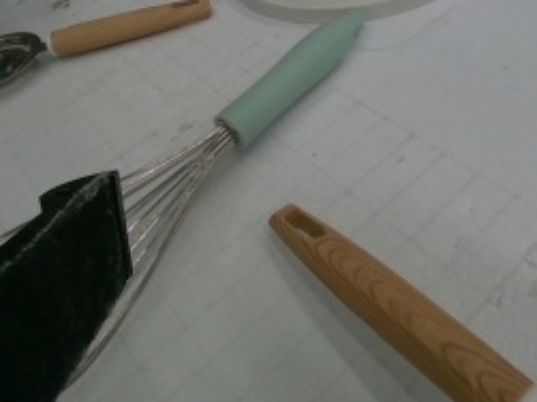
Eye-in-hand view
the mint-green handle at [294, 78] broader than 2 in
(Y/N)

N

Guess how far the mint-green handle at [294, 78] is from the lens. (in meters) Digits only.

0.26

